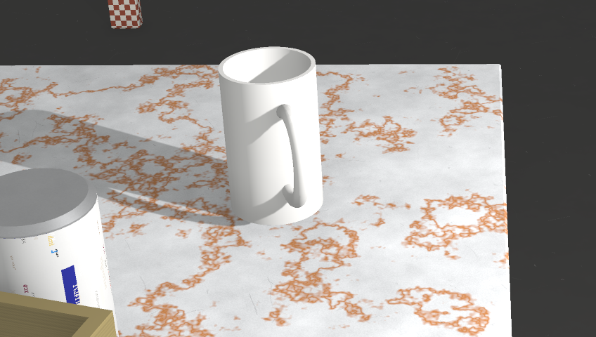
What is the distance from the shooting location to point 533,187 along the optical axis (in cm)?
214.4

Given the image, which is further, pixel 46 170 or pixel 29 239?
pixel 46 170

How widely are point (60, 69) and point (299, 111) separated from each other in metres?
0.379

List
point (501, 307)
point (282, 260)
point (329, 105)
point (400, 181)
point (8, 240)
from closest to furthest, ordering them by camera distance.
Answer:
point (8, 240), point (501, 307), point (282, 260), point (400, 181), point (329, 105)

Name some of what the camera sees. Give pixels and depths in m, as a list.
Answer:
- mug (272, 134): 0.812 m

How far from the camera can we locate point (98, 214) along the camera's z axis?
676 mm

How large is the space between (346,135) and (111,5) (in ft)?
6.772

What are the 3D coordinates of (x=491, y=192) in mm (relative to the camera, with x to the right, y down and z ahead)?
(138, 17, 867)

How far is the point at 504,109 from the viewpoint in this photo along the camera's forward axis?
2.435 metres

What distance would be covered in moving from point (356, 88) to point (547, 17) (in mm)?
1917

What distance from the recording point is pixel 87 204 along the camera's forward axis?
0.662m

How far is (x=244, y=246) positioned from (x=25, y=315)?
212mm

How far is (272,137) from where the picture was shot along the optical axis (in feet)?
2.669

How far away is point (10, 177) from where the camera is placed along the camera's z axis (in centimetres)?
69.1

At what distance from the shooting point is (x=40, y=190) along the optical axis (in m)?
0.674

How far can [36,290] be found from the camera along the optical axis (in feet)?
2.148

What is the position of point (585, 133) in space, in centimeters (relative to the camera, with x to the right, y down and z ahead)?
(54.5, -6.7, 232.0)

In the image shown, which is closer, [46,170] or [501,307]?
[46,170]
